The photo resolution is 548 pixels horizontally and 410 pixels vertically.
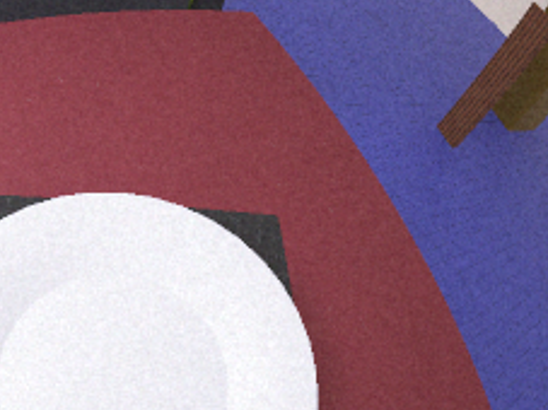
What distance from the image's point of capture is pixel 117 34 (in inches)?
14.34

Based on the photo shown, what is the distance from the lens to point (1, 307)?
188 millimetres

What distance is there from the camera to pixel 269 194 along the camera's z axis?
31.7cm

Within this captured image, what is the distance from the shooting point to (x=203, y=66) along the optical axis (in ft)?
1.241

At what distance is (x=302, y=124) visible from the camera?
381 millimetres

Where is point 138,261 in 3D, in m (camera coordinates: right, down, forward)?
(-0.076, 0.032, 0.237)

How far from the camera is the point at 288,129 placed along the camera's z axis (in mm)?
369

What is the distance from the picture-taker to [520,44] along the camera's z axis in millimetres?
1533

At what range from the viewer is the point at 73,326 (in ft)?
0.666
